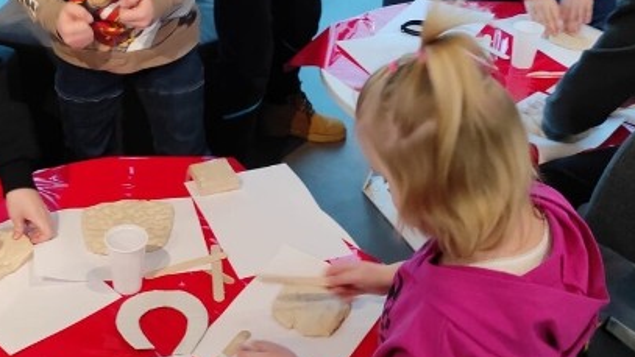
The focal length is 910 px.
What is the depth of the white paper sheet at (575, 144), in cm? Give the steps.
Edge pixels: (531, 145), (621, 117)
Physical size ≈ 21.3 cm
Apparent size = √((621 − 531)² + (145 − 117)²) = 94 px
Depth = focal length × physical size ÷ apparent size = 910 × 21.3 ÷ 94 = 206.2 cm
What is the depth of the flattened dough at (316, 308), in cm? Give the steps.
Edge pixels: (272, 302), (345, 320)
Physical size ≈ 12.2 cm
Apparent size = √((345 − 272)² + (320 − 302)²) = 75 px
Depth = focal length × physical size ÷ apparent size = 910 × 12.2 ÷ 75 = 148.0 cm
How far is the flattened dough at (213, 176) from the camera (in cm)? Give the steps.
Edge pixels: (187, 181), (240, 181)
Physical size ≈ 10.5 cm
Apparent size = 240 − 187 = 53 px
Depth = focal length × physical size ÷ apparent size = 910 × 10.5 ÷ 53 = 180.3 cm
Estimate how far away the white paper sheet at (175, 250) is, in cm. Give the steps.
Edge pixels: (33, 252), (204, 235)
Physical size ≈ 30.8 cm
Apparent size = √((204 − 33)² + (252 − 235)²) = 172 px
Depth = focal length × physical size ÷ apparent size = 910 × 30.8 ÷ 172 = 163.0 cm
